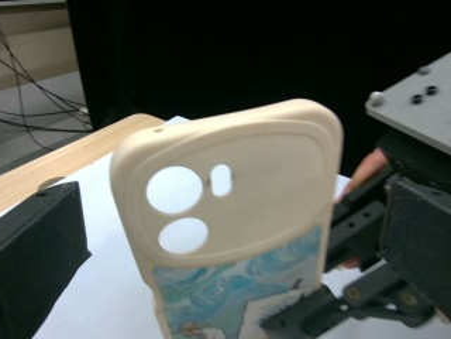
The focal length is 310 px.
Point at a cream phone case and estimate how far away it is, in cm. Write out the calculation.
Pixel: (226, 273)
Endpoints: (132, 247), (331, 208)
Apparent size = √((331 − 132)² + (247 − 208)²) = 203 px
Actual size ≈ 8.1 cm
Depth = focal length × actual size / apparent size = 310 × 8.1 / 203 = 12.4 cm
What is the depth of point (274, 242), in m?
0.13
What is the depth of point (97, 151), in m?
0.49
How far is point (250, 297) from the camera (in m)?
0.14
